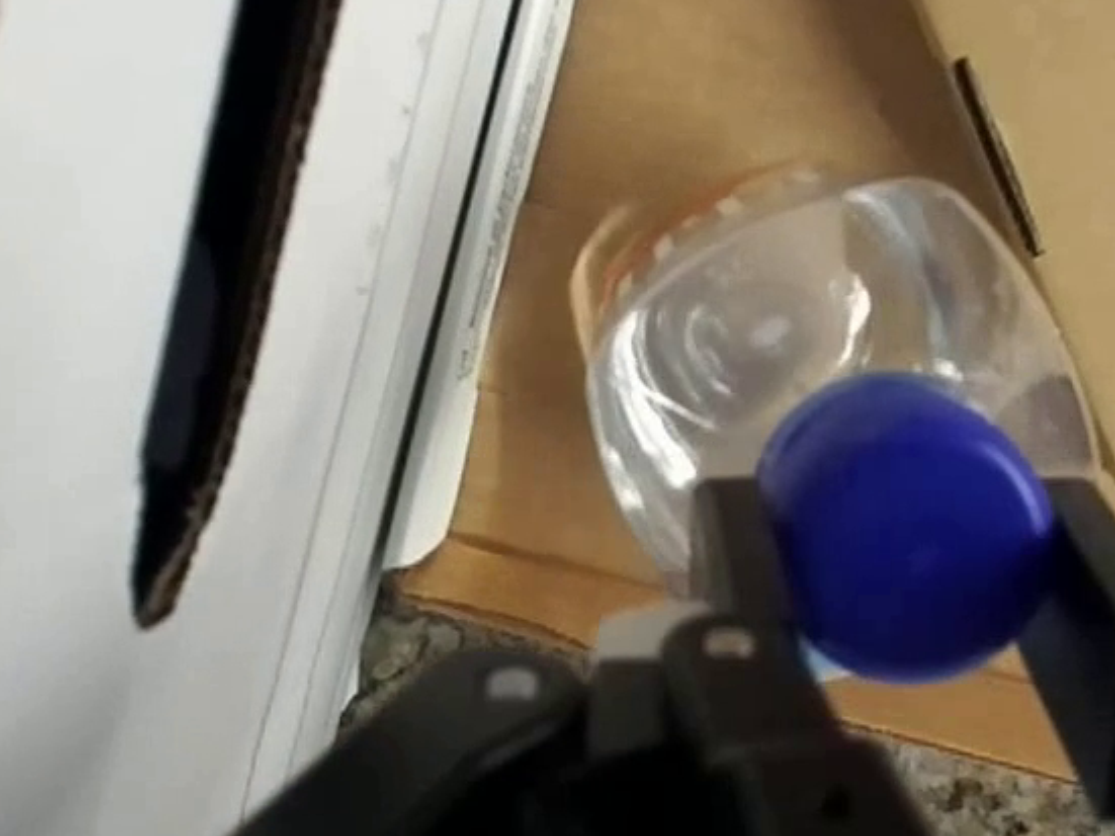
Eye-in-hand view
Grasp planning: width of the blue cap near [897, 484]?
27 millimetres

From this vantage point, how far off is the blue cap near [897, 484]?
149 millimetres

